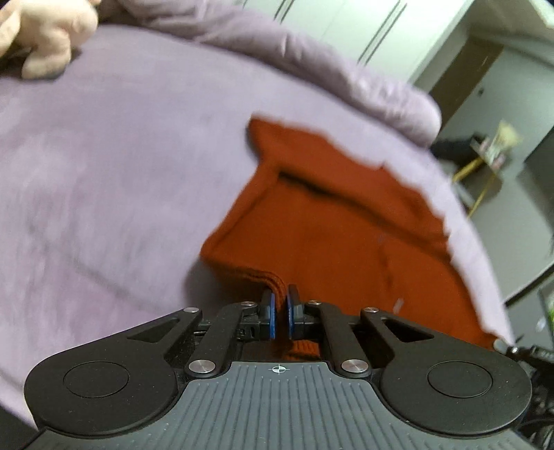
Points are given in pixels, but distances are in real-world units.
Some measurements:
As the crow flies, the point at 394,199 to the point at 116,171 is 18 inches.
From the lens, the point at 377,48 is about 62 inches away.
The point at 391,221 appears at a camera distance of 16 inches.
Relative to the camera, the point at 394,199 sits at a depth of 18 inches.
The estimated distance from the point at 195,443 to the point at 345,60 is 42 inches.
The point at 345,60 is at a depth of 32 inches.
